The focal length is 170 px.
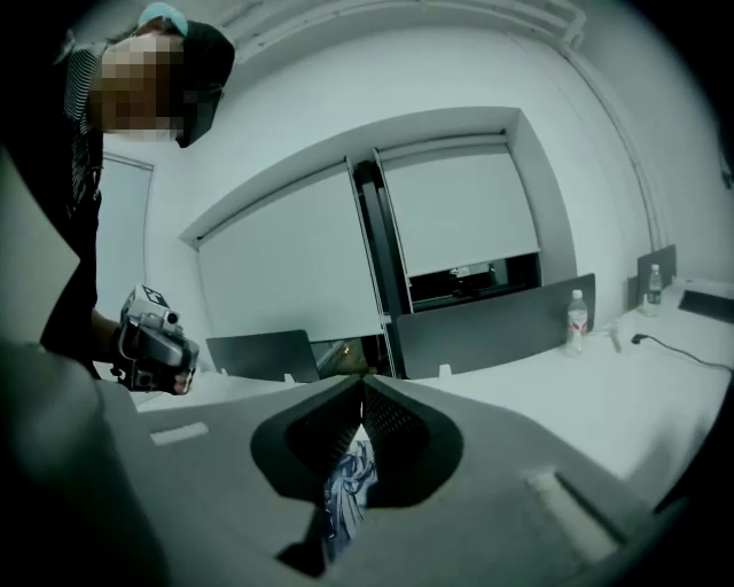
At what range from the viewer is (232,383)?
774 mm

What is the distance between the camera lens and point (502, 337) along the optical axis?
0.47 m

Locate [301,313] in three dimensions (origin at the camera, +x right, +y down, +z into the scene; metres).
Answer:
(-0.333, 0.113, 0.842)

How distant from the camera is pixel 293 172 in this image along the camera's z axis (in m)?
0.73

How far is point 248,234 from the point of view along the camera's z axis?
0.88 m

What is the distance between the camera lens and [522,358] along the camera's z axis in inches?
18.02

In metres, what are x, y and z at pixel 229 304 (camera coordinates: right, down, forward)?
(-0.892, 0.085, 0.958)

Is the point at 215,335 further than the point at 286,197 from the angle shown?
Yes

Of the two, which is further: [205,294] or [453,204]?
[205,294]

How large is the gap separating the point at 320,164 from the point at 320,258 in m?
0.47

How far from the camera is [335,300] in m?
0.80

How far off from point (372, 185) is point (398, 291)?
53.6cm

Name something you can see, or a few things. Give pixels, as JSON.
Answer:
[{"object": "mat", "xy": [343, 495]}]

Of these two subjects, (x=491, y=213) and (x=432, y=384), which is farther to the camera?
(x=491, y=213)

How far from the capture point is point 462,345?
1.641ft

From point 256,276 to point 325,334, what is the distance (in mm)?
518

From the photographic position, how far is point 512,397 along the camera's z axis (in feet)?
1.10

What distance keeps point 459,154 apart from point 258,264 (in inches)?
47.09
